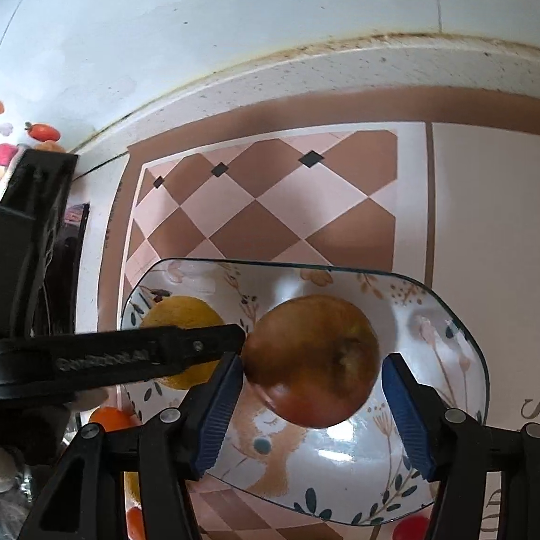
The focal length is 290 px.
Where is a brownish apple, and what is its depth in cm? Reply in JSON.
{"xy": [309, 355], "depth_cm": 11.5}
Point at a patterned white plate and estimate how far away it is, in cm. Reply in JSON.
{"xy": [351, 472], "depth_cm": 15.7}
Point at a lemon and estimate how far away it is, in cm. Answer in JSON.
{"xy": [184, 311], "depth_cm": 16.1}
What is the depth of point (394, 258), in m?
0.17
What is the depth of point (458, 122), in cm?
15.9
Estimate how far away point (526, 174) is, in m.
0.14
